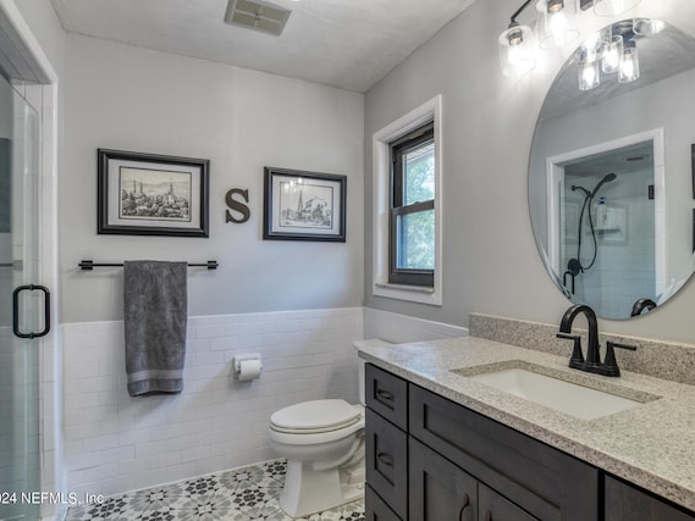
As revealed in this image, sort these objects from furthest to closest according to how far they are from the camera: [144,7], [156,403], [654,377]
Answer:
[156,403] → [144,7] → [654,377]

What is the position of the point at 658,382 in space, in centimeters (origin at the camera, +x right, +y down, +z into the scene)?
(85, 33, 105)

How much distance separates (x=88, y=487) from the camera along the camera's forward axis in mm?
2123

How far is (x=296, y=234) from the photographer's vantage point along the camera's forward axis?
2.59 m

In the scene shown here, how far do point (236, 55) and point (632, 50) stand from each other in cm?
197

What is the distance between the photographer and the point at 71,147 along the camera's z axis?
2125 mm

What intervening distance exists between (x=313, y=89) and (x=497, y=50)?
133 centimetres

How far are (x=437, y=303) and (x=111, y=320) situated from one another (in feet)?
5.70

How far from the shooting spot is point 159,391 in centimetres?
219

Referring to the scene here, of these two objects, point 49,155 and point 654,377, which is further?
point 49,155

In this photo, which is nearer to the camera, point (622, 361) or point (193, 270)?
point (622, 361)

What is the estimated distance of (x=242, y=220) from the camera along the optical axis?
2.46 meters

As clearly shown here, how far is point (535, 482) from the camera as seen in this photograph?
823 mm

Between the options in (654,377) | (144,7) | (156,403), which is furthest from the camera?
(156,403)

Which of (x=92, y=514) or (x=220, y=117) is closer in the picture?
(x=92, y=514)

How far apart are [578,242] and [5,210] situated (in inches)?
87.0

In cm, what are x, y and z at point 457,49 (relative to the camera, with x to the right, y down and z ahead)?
(53, -102, 191)

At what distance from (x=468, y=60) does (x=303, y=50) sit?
950mm

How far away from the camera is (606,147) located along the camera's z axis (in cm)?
125

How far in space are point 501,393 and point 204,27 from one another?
2161 millimetres

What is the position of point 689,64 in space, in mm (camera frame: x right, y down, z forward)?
(927, -533, 1044)

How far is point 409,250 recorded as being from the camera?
2499mm

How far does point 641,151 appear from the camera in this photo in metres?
1.14
